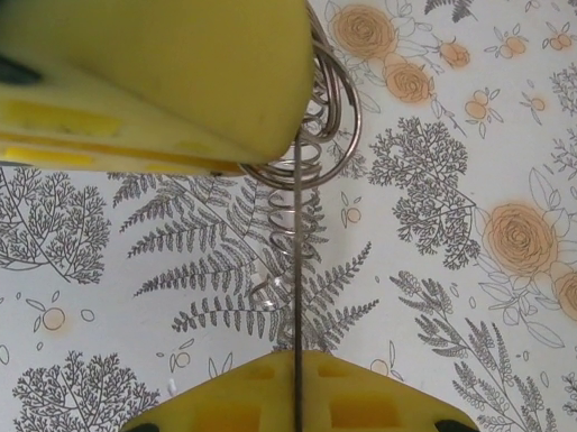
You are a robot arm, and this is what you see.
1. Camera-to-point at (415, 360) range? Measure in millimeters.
203 mm
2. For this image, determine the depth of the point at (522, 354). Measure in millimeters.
211 mm
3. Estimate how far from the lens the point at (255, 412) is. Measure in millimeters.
71 mm
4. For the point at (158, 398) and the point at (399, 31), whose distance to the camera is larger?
the point at (399, 31)
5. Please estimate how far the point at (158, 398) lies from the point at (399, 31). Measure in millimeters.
237 mm
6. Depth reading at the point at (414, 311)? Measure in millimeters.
210 mm
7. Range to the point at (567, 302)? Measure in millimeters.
222 mm
